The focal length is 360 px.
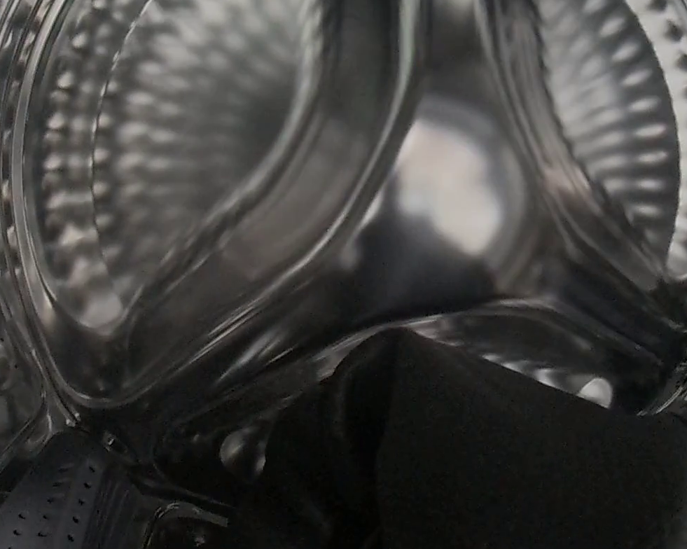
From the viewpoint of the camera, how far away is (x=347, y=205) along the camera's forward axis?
0.493 feet

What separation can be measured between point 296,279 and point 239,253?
0.089 ft

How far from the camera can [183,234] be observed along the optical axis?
158 millimetres

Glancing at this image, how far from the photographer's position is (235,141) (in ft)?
0.478

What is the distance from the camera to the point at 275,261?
158 millimetres

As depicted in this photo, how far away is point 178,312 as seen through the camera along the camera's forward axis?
0.567 feet

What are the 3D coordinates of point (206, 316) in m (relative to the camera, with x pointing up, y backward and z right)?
(-0.019, -0.172, -0.065)

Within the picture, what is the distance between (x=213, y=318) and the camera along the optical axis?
172 millimetres

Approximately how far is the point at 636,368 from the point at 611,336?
0.051 meters

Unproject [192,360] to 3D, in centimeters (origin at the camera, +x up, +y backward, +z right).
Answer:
(-4.1, -17.9, -7.7)

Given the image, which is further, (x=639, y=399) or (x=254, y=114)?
(x=639, y=399)

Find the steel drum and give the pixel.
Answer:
[190,115]

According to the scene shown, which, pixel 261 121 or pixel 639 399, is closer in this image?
pixel 261 121

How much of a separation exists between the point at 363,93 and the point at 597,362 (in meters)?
0.206

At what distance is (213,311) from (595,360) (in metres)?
0.222

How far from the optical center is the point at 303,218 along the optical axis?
0.498 ft

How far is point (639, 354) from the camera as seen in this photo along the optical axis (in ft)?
0.616
